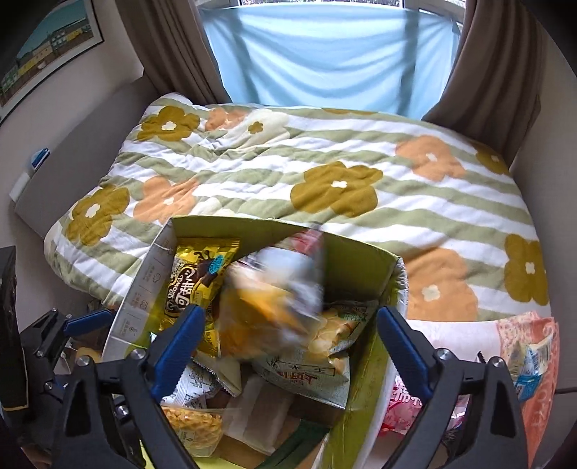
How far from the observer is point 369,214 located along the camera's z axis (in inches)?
22.13

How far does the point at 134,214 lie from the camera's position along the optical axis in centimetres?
62.3

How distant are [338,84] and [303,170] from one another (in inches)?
28.99

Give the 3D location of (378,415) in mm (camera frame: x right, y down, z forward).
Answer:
(61, 115, 110)

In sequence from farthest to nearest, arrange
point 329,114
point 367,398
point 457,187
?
point 329,114
point 457,187
point 367,398

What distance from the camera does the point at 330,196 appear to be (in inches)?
23.78

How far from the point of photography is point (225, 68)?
0.957 m

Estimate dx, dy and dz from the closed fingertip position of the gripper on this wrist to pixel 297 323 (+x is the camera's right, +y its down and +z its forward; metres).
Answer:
(0.005, 0.021, 0.032)

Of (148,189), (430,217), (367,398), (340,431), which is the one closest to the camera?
(367,398)

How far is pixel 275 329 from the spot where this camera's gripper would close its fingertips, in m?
0.038

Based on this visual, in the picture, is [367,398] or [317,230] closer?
[367,398]

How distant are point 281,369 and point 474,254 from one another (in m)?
0.589

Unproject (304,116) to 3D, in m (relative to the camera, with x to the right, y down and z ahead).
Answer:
(0.065, -0.553, 0.821)

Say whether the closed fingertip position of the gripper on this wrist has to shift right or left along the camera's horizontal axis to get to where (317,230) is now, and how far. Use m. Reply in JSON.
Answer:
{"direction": "right", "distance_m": 0.024}

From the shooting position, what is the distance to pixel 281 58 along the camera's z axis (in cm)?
88.8

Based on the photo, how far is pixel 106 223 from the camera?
1.868 feet

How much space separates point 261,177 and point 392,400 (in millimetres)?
680

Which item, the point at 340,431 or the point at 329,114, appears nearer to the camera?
the point at 340,431

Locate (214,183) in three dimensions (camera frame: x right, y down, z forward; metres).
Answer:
(-0.259, -0.221, 0.716)

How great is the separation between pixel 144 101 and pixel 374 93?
131.0cm

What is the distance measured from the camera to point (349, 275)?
0.677 ft

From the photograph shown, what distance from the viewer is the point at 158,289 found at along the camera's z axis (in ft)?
0.738

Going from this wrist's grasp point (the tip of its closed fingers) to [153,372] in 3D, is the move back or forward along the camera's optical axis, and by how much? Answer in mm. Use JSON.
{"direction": "back", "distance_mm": 67}

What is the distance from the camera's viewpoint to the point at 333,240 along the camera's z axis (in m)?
0.192

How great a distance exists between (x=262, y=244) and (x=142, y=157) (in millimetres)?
841

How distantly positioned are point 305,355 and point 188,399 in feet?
0.443

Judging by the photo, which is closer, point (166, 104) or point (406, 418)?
point (406, 418)
